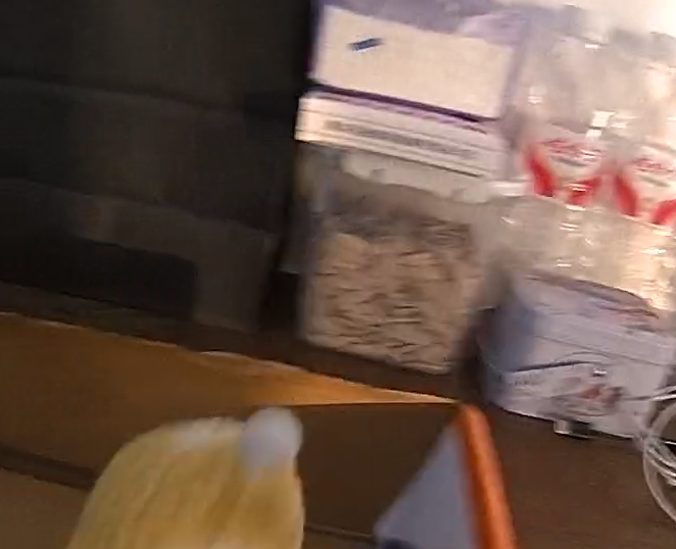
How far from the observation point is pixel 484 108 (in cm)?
37.5

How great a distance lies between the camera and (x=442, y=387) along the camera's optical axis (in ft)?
1.417

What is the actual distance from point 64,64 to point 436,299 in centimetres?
24.9

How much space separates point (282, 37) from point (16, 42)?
0.158 metres

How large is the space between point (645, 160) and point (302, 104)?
0.234m

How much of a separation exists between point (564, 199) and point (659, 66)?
0.384 feet

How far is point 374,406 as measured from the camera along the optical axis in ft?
0.892

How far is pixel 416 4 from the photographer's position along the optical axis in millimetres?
357

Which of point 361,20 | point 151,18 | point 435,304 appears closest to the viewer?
point 361,20

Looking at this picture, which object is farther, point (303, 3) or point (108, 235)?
point (108, 235)

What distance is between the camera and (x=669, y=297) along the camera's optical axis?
49.4 cm

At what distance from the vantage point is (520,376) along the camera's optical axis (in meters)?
0.413

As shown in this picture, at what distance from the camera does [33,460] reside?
0.284 metres

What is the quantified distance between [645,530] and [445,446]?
0.155 metres

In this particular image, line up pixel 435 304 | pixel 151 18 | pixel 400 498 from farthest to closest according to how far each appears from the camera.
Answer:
pixel 435 304 > pixel 151 18 > pixel 400 498

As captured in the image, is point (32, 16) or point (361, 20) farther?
point (32, 16)

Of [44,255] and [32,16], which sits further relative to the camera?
[44,255]

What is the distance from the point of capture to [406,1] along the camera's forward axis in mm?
356

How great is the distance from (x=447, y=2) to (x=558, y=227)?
0.588 feet

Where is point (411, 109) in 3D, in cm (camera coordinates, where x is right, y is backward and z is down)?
(3.8, -37.2, -8.2)

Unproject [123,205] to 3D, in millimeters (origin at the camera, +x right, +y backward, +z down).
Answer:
(-123, -430, -41)

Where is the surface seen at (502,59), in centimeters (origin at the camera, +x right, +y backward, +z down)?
(8.6, -36.7, -10.7)

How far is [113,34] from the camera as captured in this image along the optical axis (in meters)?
0.400
